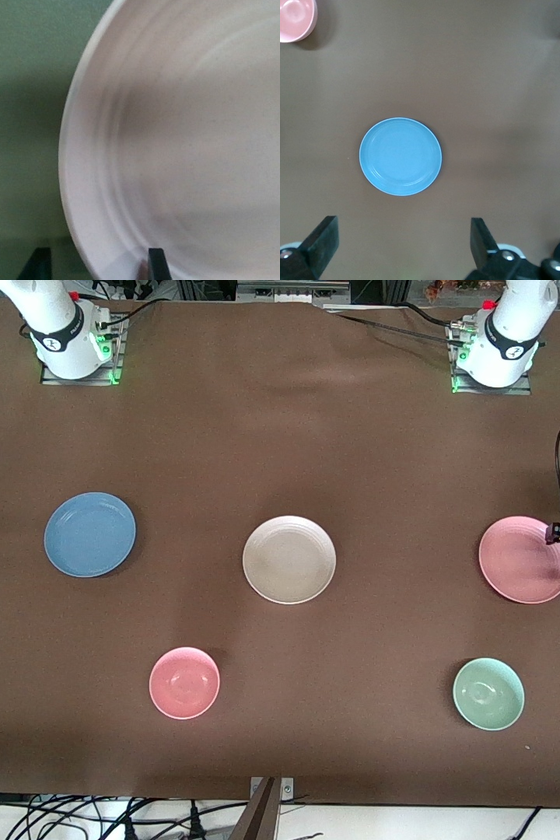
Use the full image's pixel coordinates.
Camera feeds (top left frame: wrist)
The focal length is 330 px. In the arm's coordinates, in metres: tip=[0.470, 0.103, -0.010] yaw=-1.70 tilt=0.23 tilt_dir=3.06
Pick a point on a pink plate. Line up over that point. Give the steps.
Pink plate: pixel (250, 122)
Going straight down, the gripper lands at: (97, 265)
Offset right in the picture: about 0.069 m
Offset up in the picture: about 0.074 m
Picture right, in the arm's axes = (cos(yaw), sin(yaw)) = (cos(-1.70), sin(-1.70)) = (-0.129, -0.992)
Picture up, in the arm's axes = (-sin(yaw), cos(yaw)) = (0.992, -0.129)
Move = offset right * picture right + offset up * picture up = 0.069 * (-0.129, -0.992) + 0.074 * (0.992, -0.129) = (0.065, -0.078) m
Goal = tip + move = (0.470, 0.103) + (0.065, -0.078) = (0.535, 0.025) m
Length of the move = sqrt(0.065^2 + (-0.078)^2) = 0.102 m
Lined up before moving (within 0.02 m)? 0.102 >= 0.02, so no
